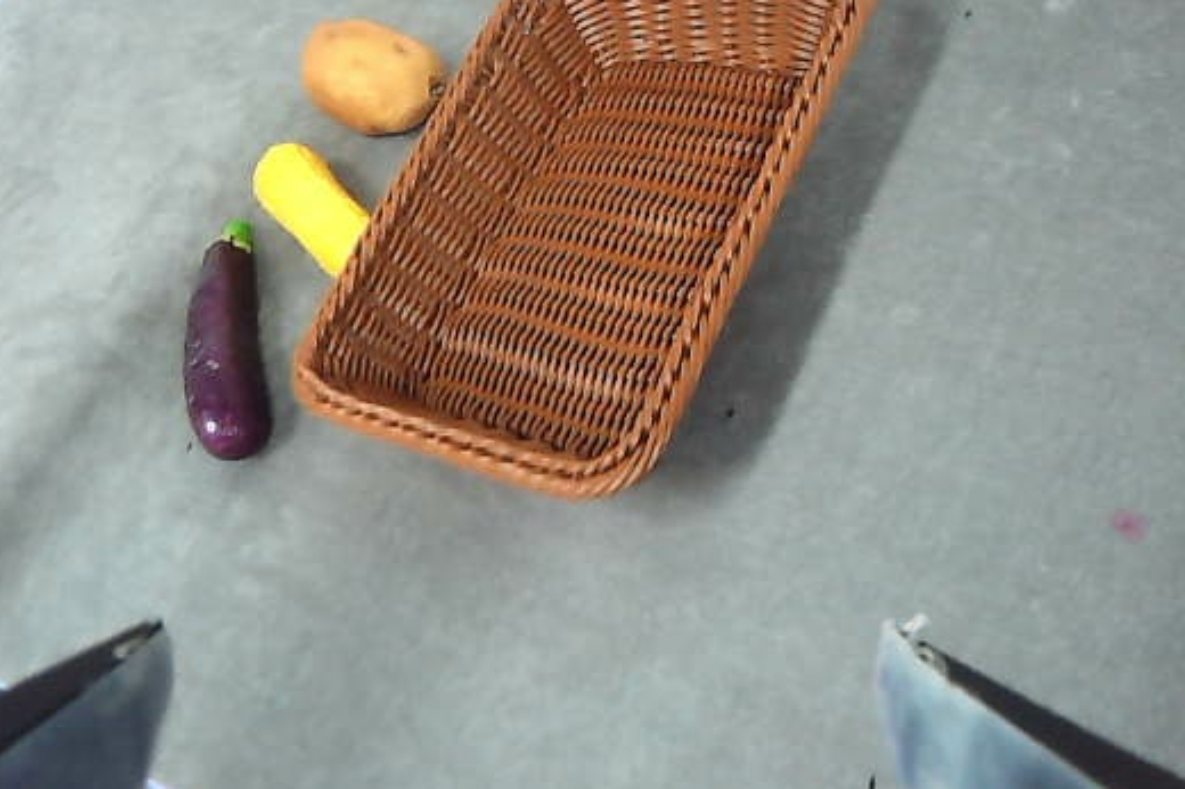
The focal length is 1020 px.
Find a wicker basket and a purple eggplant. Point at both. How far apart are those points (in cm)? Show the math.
Wicker basket: pixel (518, 327), depth ≈ 51.5 cm
Purple eggplant: pixel (229, 409), depth ≈ 52.4 cm
Gap in the image plane ≈ 15.3 cm
Depth gap = 52.4 − 51.5 = 0.9 cm
Total distance = √(gap in the image plane² + depth gap²) = √(15.3² + 0.9²) = 15.3 cm
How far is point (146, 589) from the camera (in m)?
0.536
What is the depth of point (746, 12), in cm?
51.2
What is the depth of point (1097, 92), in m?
0.461
